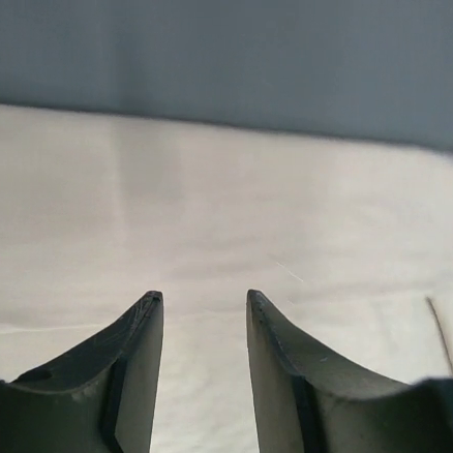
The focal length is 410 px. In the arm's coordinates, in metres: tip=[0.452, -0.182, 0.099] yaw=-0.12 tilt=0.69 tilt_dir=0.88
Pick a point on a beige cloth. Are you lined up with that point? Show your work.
Beige cloth: at (20, 224)
Spot straight below the gripper: (147, 247)
Error right in the picture: about -0.061 m
Error up in the picture: about 0.019 m
Picture right, in the arm's axes = (cos(yaw), sin(yaw)) = (cos(-0.12), sin(-0.12)) = (0.993, -0.120)
Picture up, in the arm's axes = (-sin(yaw), cos(yaw)) = (0.120, 0.993)
Move = error right * picture right + error up * picture up = -0.061 * (0.993, -0.120) + 0.019 * (0.120, 0.993) = (-0.058, 0.026) m
New position = tip + move = (0.452, -0.182) + (-0.058, 0.026) = (0.394, -0.156) m
Distance to move = sqrt((-0.058)^2 + 0.026^2) = 0.064 m
Lined up (within 0.02 m)? 0.064 >= 0.02, so no
